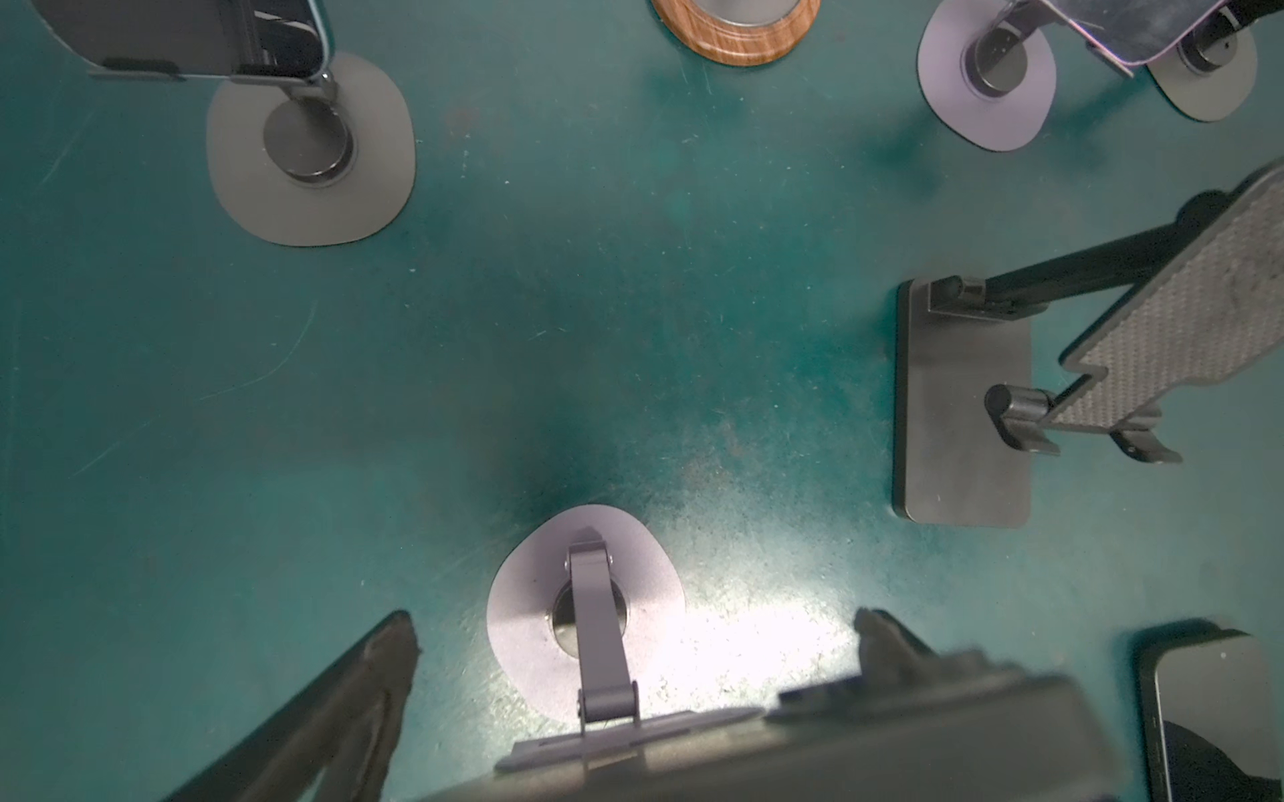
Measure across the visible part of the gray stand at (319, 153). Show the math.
Actual span ≈ 8.5 cm
Edge pixels: (212, 182), (412, 129)
Span in the image = sqrt((412 - 212)^2 + (182 - 129)^2) = 207 px
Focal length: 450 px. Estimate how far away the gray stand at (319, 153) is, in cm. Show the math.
Distance = focal length * actual span / span in the image = 450 * 8.5 / 207 = 18.5 cm
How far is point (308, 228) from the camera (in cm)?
19.4
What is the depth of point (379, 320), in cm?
19.6
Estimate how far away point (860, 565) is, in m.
0.219
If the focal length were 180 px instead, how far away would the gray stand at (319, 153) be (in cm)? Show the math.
Distance = focal length * actual span / span in the image = 180 * 8.5 / 207 = 7.4 cm
